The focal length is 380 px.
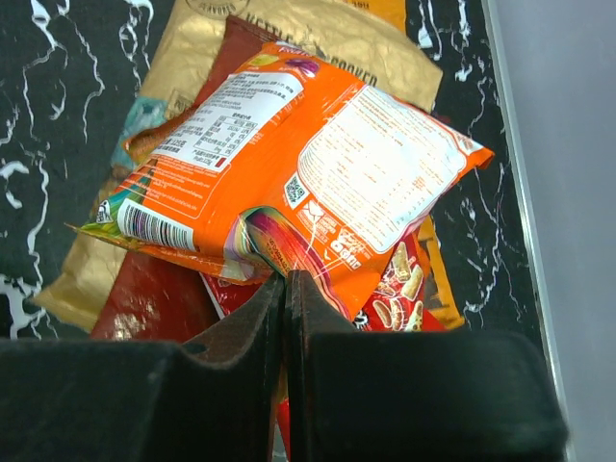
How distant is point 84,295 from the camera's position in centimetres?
21.1

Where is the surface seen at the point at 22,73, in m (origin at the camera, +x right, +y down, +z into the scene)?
(-0.190, -0.107, 0.249)

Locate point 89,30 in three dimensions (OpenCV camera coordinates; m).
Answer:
(-0.154, -0.144, 0.264)

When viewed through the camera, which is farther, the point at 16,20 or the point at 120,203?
the point at 16,20

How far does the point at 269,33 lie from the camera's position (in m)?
0.256

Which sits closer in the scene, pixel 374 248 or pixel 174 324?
pixel 374 248

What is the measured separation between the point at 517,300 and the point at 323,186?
270mm

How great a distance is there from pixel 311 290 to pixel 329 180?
0.049m

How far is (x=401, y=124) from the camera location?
6.31 inches

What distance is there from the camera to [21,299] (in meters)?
0.233

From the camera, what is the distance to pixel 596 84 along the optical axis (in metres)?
0.317

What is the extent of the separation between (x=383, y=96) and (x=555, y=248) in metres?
0.285

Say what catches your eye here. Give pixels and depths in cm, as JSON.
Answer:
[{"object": "gold bag", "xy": [319, 38], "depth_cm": 26.8}, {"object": "orange packet", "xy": [319, 164], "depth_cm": 14.8}, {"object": "red packet", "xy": [414, 285], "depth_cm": 17.7}]

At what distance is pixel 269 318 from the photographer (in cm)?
10.1

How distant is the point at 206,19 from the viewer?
0.254 meters

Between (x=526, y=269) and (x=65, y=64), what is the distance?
1.314ft

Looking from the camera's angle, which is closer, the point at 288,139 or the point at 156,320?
the point at 288,139

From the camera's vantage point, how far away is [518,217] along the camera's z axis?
34.4 cm
